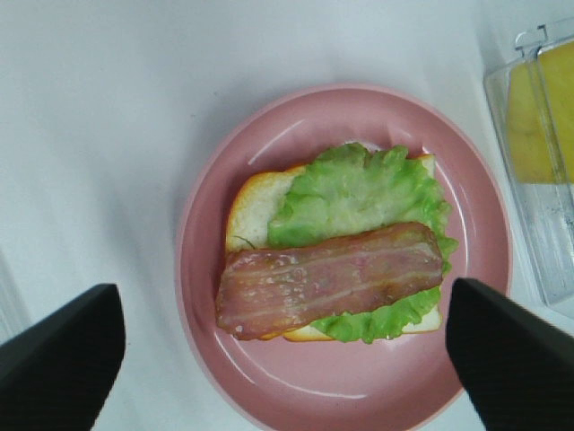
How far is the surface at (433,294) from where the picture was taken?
27.0 cm
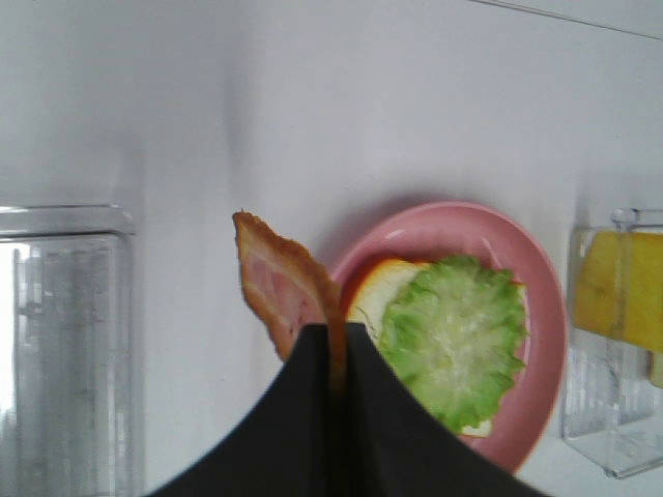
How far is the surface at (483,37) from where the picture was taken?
35.4 cm
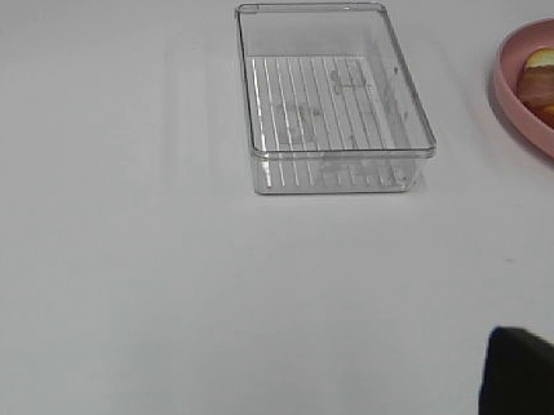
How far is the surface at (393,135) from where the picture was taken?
54.1 cm
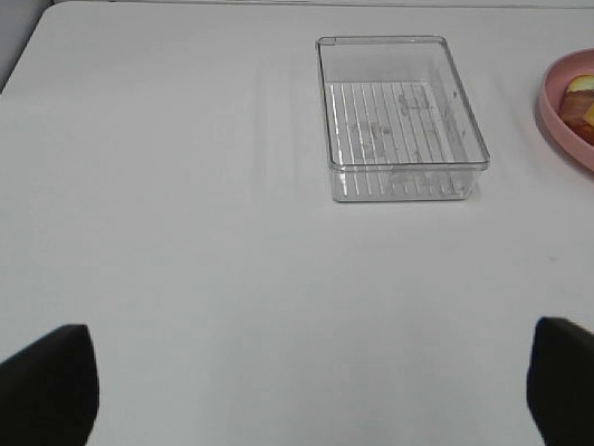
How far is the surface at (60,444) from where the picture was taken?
10.6 cm
